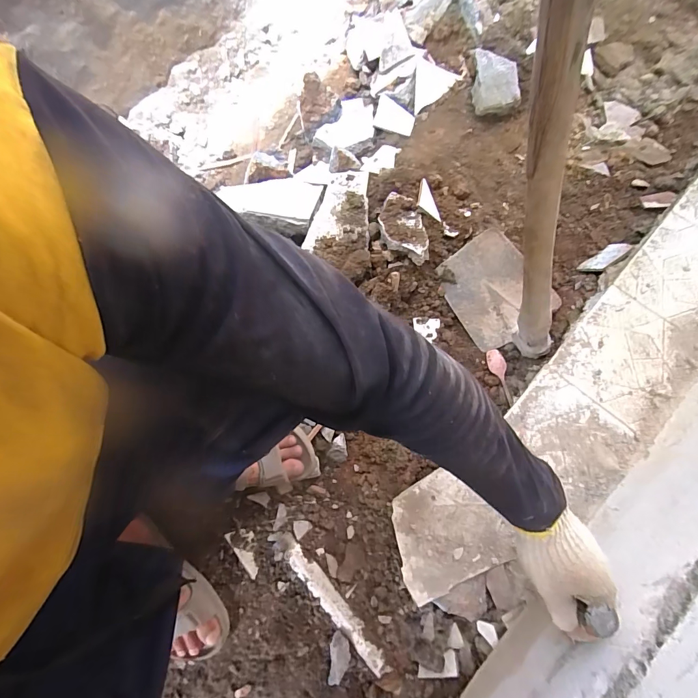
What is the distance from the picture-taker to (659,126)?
0.866 metres

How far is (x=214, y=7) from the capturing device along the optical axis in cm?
93.9

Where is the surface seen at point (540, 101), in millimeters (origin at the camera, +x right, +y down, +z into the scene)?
(151, -195, 294)

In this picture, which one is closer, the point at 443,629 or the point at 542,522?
the point at 542,522

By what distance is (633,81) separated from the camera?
894mm

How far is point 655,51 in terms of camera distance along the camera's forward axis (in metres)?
0.915

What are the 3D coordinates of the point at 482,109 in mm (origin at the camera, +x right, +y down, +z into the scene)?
(305, -545, 849)

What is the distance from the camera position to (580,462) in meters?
0.583

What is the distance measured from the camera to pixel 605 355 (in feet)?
2.055

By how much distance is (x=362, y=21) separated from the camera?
0.925 metres

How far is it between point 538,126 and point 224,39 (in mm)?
1043

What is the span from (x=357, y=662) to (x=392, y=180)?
2.820 feet

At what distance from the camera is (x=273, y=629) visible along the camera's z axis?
0.607 meters

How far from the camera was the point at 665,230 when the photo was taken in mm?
684

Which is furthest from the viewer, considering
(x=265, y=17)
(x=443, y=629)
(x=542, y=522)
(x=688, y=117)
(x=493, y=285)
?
(x=265, y=17)

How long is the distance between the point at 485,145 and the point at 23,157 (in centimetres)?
97.5

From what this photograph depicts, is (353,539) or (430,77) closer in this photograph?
(353,539)

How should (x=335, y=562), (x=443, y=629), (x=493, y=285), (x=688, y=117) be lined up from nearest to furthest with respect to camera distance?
(x=443, y=629)
(x=335, y=562)
(x=493, y=285)
(x=688, y=117)

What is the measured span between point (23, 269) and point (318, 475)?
623 mm

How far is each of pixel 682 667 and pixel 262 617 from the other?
546mm

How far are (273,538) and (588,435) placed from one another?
55.3 cm

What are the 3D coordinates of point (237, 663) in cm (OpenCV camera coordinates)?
(-17.9, 50.5, 60.0)
